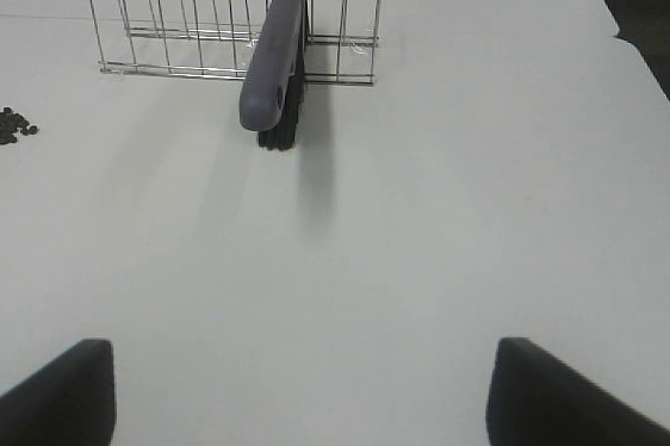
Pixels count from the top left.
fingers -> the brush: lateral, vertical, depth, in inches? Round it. 0 inches left, then 1 inch up, then 14 inches forward
